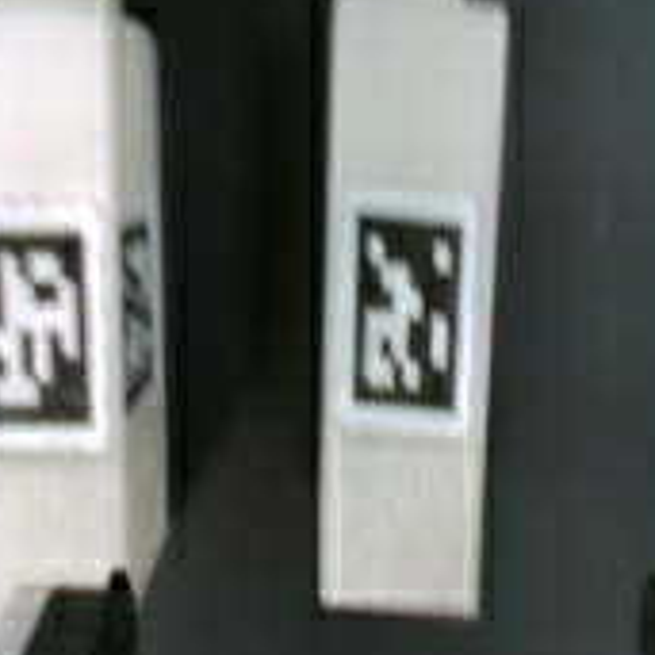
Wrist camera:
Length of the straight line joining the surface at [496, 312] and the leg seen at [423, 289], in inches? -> Around 1.5in.
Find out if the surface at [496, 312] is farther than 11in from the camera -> no
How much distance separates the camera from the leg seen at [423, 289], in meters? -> About 0.111m from the camera.
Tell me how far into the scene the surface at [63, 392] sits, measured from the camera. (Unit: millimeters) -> Roughly 112mm.
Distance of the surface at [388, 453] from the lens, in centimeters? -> It's about 11.3cm away.
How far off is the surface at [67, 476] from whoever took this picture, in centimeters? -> That's 11.3cm.
